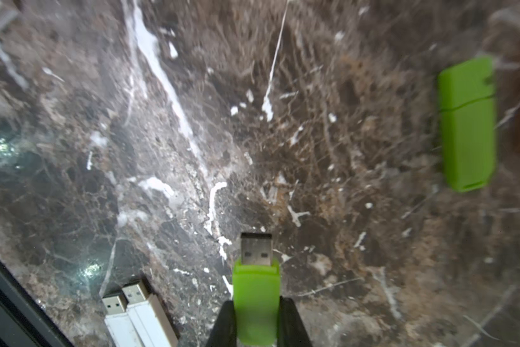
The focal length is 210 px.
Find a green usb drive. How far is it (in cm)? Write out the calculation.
Pixel: (465, 81)
Edge pixels: (465, 62), (472, 189)
Size in the image = √((472 − 465)² + (189 − 62)²) = 127 px
True size ≈ 5.9 cm
Depth = focal length × true size ÷ size in the image = 210 × 5.9 ÷ 127 = 9.8 cm
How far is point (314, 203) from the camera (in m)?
0.123
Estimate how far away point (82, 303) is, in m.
0.147
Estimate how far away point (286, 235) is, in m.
0.129
